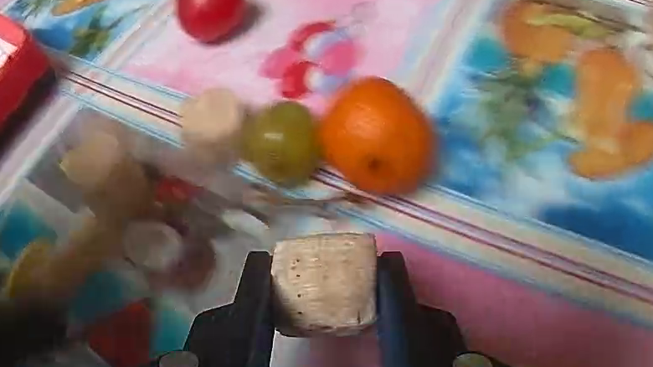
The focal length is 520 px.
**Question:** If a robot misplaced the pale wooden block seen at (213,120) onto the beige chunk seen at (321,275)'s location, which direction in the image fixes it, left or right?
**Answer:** left

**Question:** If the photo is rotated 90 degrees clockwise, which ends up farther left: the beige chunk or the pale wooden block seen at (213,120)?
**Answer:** the beige chunk

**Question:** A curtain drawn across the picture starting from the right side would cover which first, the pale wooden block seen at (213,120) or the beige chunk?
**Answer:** the beige chunk

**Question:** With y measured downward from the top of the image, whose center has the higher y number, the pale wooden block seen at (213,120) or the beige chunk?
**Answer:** the beige chunk

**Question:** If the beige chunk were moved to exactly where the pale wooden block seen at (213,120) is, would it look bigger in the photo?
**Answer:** no

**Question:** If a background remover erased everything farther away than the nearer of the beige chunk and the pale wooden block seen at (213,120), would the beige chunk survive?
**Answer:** yes

